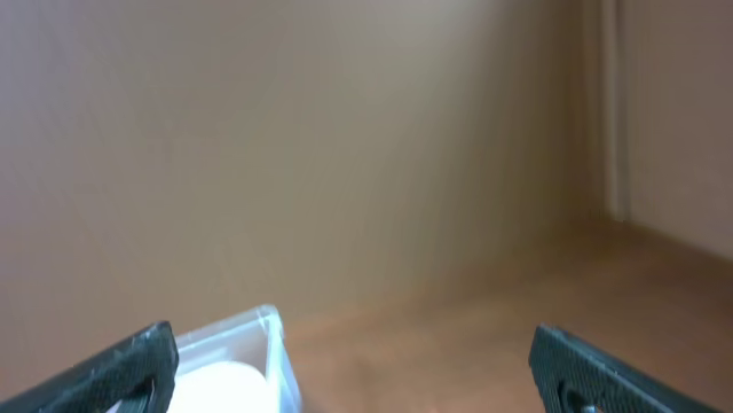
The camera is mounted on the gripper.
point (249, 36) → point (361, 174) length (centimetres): 28.6
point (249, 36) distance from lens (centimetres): 57.0
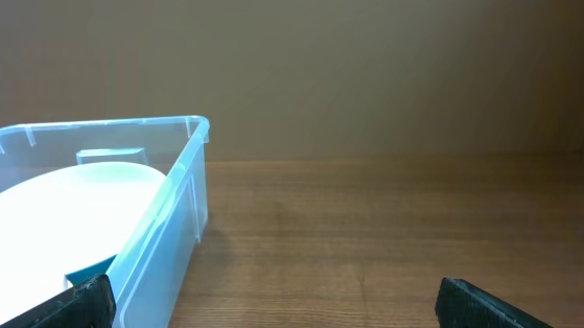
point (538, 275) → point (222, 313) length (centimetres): 32.6
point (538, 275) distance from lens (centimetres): 35.4
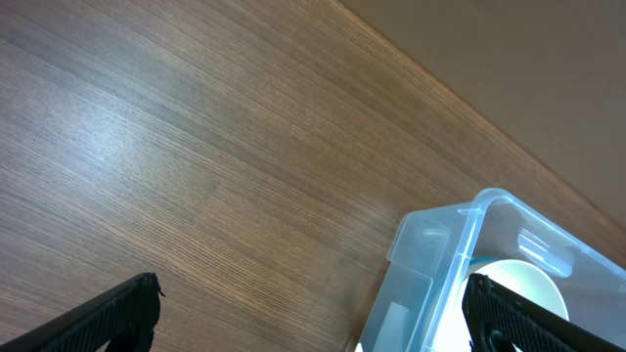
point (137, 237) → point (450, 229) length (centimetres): 30.6
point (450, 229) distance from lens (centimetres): 30.2
